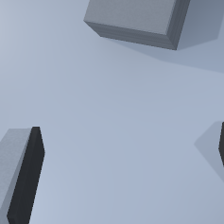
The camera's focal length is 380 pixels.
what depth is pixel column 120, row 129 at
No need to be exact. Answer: 179 millimeters
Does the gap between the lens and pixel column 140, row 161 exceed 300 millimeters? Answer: no
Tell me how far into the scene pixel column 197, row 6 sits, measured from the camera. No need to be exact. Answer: 175 millimeters
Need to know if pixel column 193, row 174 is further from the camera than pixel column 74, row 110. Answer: no
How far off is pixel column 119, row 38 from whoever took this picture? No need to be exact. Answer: 182 millimeters
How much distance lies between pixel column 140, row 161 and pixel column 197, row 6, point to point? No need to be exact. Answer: 76 millimeters
